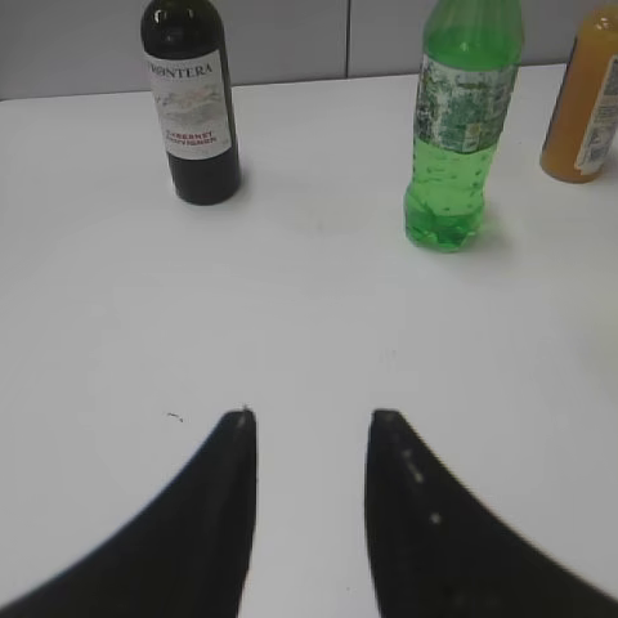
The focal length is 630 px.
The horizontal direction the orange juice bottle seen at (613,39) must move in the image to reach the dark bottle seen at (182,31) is left.
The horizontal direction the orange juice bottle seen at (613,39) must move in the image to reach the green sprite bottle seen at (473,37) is left.
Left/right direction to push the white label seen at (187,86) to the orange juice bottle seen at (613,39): right.
